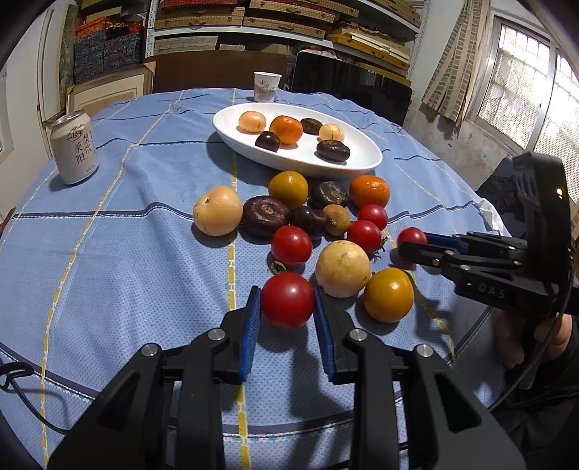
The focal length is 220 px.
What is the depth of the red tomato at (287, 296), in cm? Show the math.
Actual span: about 3.0 cm
Opposite edges: (287, 272), (287, 328)
Span in pixels = 328 - 272 = 56 px
Depth = focal length * actual span / span in pixels = 220 * 3.0 / 56 = 11.8 cm
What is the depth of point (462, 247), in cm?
15.4
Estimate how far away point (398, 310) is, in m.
0.127
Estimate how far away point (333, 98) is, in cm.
68.6
